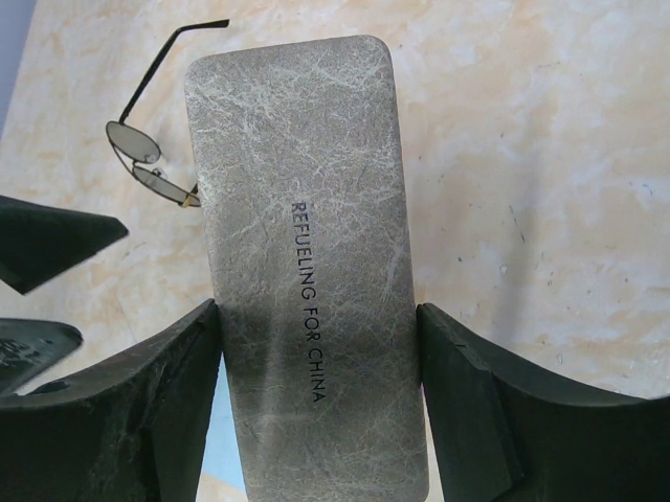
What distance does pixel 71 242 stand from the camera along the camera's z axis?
0.231 meters

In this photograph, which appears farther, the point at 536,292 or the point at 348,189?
the point at 536,292

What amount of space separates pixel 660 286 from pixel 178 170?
0.384 meters

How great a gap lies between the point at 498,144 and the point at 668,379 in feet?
0.504

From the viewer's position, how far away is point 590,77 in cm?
23.5

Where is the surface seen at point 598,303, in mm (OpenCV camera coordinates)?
(140, 26, 216)

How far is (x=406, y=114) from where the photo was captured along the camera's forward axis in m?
0.289

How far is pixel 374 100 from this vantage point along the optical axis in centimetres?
12.1

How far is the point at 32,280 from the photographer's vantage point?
0.776 ft

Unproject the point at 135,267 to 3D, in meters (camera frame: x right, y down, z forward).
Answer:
(-0.199, 0.013, 0.407)

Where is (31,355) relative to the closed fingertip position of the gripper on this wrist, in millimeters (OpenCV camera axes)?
(-110, 18, 3)

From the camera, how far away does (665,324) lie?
201 mm

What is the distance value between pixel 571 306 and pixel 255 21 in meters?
0.356

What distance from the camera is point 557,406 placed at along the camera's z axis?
2.42 inches

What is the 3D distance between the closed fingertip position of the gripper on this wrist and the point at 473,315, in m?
0.131

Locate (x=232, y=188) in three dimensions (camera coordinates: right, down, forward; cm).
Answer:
(-3.1, -2.0, 12.6)

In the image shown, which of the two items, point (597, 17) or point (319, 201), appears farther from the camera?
point (597, 17)

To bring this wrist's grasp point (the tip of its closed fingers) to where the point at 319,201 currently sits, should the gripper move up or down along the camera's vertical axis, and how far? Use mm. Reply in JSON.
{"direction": "up", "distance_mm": 36}

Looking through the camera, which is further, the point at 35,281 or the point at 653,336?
the point at 35,281

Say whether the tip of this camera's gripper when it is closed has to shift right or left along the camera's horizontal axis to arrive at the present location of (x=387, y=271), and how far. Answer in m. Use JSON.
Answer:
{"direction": "right", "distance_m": 0.020}

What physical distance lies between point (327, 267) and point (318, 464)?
0.069m

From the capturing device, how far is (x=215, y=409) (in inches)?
12.96

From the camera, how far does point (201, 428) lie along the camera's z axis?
0.119 m

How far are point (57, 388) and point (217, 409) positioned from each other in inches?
10.92

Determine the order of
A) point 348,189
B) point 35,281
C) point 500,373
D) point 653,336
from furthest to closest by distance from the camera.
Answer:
point 35,281
point 653,336
point 348,189
point 500,373

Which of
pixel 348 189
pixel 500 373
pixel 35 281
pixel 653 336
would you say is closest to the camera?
pixel 500 373
